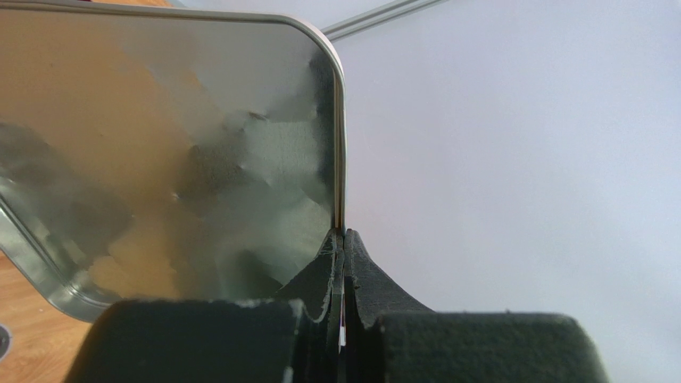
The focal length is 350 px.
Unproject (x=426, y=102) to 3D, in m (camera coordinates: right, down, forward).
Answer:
(0.195, -0.222, 0.831)

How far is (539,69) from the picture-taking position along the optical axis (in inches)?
29.54

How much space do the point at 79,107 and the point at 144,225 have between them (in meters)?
0.06

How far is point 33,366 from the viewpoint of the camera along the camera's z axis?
347 millimetres

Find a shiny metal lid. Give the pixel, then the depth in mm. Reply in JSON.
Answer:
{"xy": [200, 159], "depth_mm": 150}

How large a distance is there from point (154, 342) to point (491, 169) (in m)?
0.84

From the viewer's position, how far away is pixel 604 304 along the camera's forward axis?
72.0 centimetres

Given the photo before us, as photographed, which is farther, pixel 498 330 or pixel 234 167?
pixel 234 167

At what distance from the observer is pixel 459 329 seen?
0.105ft

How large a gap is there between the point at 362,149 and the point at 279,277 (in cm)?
72.5

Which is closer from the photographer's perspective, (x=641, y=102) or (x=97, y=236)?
(x=97, y=236)

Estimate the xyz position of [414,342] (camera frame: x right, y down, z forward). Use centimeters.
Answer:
(0.6, 1.3, 3.1)

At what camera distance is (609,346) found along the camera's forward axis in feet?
2.35

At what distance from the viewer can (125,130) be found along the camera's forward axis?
5.82 inches

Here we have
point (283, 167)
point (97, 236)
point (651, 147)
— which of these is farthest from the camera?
point (651, 147)

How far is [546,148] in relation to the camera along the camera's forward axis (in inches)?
29.52

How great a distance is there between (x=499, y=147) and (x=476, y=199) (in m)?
0.13

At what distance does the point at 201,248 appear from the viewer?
0.18 metres
